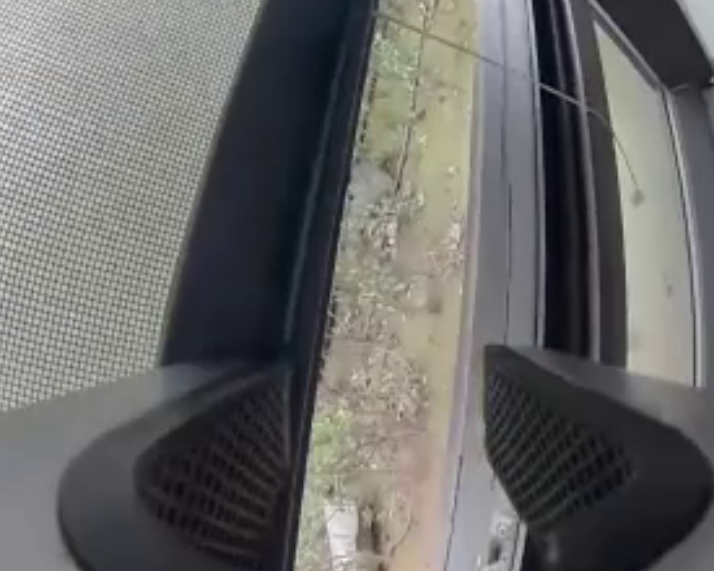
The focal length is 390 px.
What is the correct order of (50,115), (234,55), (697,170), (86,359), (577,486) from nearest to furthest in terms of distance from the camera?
(577,486)
(50,115)
(86,359)
(234,55)
(697,170)

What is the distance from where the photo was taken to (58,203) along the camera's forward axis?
280mm

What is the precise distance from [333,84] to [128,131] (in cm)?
29.8

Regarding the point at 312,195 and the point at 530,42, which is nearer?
the point at 312,195

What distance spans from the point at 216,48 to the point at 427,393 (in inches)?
53.55

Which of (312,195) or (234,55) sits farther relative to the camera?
(234,55)

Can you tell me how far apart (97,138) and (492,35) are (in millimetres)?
375

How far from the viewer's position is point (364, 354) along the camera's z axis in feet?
5.39

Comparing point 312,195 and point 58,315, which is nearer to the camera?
point 312,195

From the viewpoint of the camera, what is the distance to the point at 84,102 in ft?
0.91

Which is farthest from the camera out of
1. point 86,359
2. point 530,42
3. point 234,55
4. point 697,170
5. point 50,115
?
point 697,170

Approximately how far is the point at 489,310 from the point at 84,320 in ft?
1.06

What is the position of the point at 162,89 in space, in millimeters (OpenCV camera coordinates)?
(-194, -178, 328)

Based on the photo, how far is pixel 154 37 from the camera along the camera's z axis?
0.31 meters

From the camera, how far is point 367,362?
164.5cm

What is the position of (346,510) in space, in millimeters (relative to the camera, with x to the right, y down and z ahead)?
(-51, 920, 1598)

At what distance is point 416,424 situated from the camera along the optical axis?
147.5 centimetres

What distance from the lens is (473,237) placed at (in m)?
0.31

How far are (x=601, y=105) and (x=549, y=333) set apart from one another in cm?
18.4

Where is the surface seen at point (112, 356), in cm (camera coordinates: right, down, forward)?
(-21.2, 7.2, 33.1)

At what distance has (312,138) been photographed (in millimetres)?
105

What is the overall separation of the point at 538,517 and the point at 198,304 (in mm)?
94

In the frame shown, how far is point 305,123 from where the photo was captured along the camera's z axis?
0.10 metres
